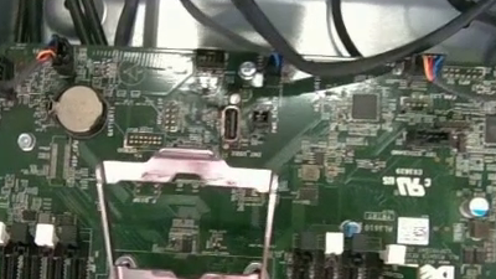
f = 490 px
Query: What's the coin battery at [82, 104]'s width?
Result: about 2.4 centimetres
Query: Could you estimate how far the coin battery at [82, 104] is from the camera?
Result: about 20.8 centimetres
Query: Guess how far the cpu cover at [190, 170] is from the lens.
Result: about 20.9 centimetres
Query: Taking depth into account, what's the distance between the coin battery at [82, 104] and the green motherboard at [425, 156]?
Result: about 14.9 centimetres
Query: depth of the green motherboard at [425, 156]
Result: about 21.2 centimetres
